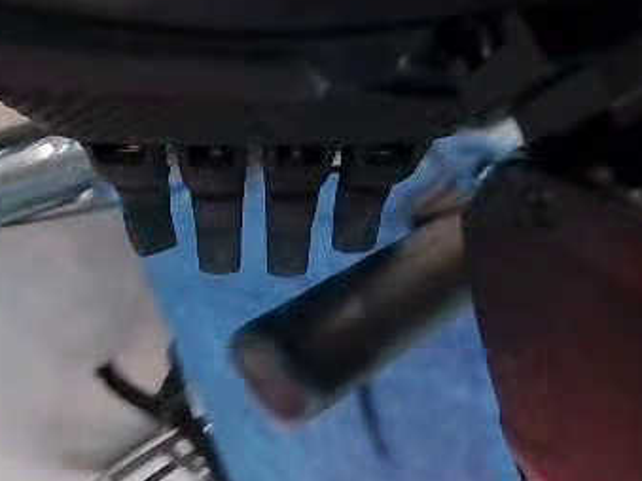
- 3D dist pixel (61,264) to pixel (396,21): 35.4 inches
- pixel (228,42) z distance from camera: 2.3 inches
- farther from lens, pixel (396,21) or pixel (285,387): pixel (285,387)
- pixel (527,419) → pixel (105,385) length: 36.6 inches
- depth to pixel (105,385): 35.6 inches
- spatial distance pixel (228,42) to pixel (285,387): 2.3 inches
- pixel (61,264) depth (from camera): 33.8 inches
